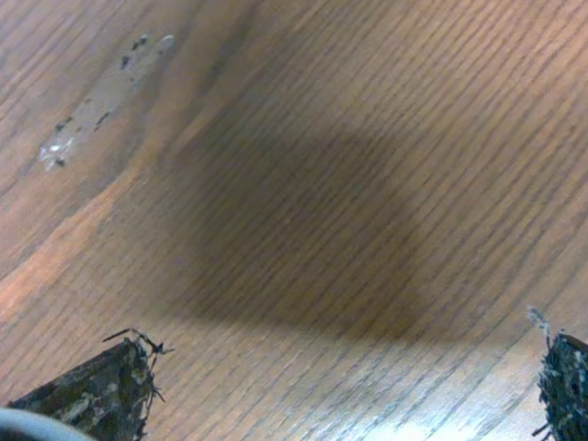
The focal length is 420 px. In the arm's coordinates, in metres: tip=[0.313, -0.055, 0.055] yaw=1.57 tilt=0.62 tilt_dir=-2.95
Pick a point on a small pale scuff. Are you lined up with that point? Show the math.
Small pale scuff: pixel (118, 83)
Spot straight below the gripper: (362, 350)
Offset right in the image ~ -0.111 m
Offset up in the image ~ 0.116 m
Image right, in the arm's axes = (cos(yaw), sin(yaw)) = (cos(1.57), sin(1.57)) = (0.001, 1.000)
Image up, in the arm's axes = (-sin(yaw), cos(yaw)) = (-1.000, 0.001)
Move = offset right * image right + offset up * image up = -0.111 * (0.001, 1.000) + 0.116 * (-1.000, 0.001) = (-0.116, -0.111) m
New position = tip + move = (0.313, -0.055) + (-0.116, -0.111) = (0.197, -0.166) m
Length of the move = sqrt((-0.116)**2 + (-0.111)**2) = 0.161 m
Lined up (within 0.02 m)? 0.161 >= 0.02, so no
